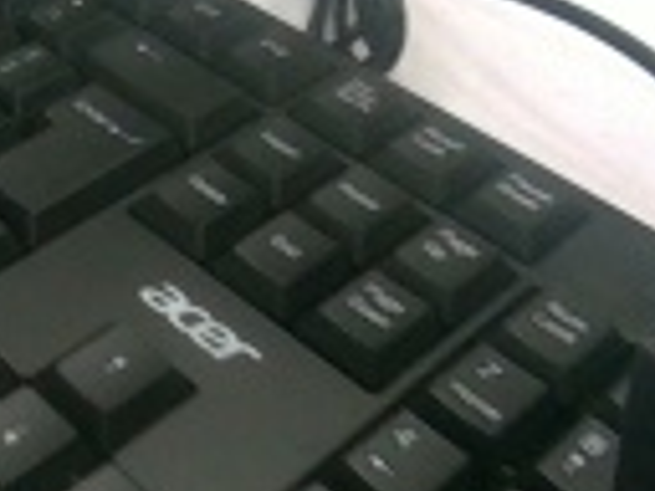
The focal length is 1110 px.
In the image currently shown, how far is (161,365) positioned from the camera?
167mm

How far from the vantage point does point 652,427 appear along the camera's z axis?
9.9cm

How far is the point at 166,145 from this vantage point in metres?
0.205

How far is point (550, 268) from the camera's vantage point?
0.645ft

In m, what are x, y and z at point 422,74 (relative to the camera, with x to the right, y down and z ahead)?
(0.021, -0.039, 0.271)

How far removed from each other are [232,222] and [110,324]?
0.031m

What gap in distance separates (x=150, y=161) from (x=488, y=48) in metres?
0.111

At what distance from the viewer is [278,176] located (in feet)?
0.656

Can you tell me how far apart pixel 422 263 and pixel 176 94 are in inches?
2.38

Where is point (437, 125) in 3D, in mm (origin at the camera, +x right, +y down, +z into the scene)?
(20, -22, 219)

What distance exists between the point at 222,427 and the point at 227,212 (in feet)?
0.143

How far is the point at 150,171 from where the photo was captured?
20.3 cm

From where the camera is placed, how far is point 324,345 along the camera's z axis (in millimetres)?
177

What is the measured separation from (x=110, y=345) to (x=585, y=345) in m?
0.073

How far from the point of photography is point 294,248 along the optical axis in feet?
0.614

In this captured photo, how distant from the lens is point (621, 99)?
0.274m

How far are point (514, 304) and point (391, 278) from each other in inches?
0.79

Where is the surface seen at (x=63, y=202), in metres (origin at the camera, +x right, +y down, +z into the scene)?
(-0.046, -0.008, 0.190)
